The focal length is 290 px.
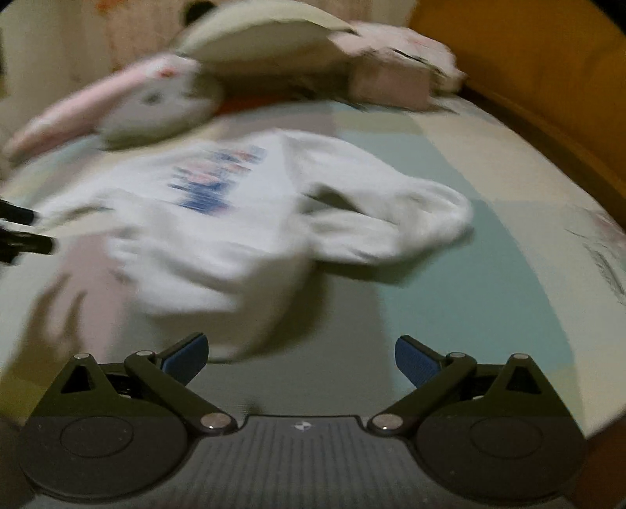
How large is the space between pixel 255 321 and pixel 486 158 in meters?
0.473

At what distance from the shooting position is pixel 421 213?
26.2 cm

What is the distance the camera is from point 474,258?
0.828 ft

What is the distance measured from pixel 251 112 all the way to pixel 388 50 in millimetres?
378

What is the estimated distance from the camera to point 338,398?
0.592 ft

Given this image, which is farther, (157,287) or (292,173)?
(292,173)

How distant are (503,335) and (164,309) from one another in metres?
0.258

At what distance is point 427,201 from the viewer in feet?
0.923

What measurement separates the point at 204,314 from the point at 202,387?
2.22 inches

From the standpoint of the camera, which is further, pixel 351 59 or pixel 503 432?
pixel 351 59

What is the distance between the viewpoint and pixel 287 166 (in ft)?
1.098

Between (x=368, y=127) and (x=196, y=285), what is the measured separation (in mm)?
472

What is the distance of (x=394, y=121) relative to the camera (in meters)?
0.533

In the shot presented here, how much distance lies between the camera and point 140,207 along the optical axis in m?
0.306

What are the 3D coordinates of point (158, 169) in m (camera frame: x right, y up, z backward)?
(-0.244, 0.169, -0.430)

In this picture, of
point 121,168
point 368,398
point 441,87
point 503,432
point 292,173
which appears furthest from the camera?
point 441,87

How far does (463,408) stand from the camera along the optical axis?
2.13 inches

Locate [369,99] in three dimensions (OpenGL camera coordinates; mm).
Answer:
(162, 415, -610)

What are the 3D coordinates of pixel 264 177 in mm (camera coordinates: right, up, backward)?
(-47, 113, -343)

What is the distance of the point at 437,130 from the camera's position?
19.49 inches

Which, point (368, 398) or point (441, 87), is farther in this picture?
point (441, 87)

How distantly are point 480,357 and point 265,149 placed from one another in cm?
35.2

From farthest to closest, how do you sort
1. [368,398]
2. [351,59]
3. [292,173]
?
[351,59]
[292,173]
[368,398]
